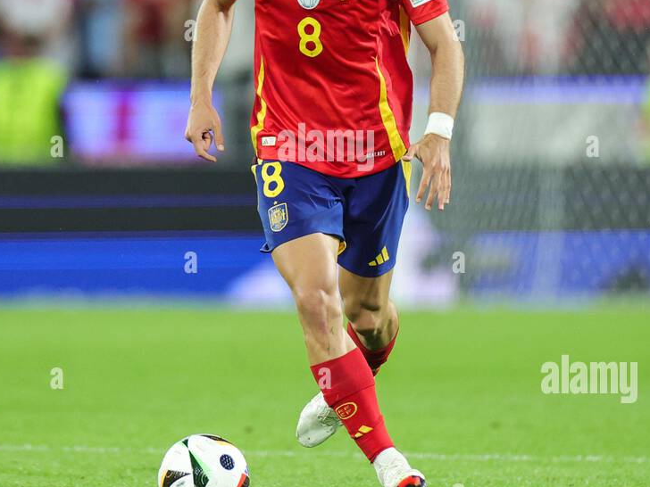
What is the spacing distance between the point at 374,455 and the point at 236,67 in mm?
10101

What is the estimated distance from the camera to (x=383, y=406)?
30.5 ft

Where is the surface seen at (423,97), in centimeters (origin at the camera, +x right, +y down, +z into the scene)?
(80, -118, 1427)

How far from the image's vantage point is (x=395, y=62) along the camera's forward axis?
259 inches

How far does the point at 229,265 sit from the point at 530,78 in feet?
9.81

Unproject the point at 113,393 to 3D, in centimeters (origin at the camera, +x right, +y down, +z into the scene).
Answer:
(-115, 82, 970)

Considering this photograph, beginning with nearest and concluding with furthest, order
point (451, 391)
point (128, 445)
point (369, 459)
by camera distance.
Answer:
point (369, 459) < point (128, 445) < point (451, 391)

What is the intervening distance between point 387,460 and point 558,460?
5.49 feet

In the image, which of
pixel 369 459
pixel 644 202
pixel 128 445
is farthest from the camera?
pixel 644 202

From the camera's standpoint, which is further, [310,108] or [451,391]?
[451,391]

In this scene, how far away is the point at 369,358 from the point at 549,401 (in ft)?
8.65

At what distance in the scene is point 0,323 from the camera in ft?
42.9

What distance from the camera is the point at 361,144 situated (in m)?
6.43

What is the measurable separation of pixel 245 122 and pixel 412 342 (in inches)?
135

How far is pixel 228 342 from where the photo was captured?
12.0m

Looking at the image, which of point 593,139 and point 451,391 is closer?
point 451,391

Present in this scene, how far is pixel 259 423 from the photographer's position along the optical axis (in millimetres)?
8586

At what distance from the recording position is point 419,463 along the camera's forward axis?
7387 millimetres

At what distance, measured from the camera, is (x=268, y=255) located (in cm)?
1506

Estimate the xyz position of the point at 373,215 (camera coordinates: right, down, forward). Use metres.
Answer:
(0.18, -0.10, 6.53)

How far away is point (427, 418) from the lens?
8.82 meters

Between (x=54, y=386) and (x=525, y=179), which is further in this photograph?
(x=525, y=179)

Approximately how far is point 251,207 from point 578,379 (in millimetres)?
5285
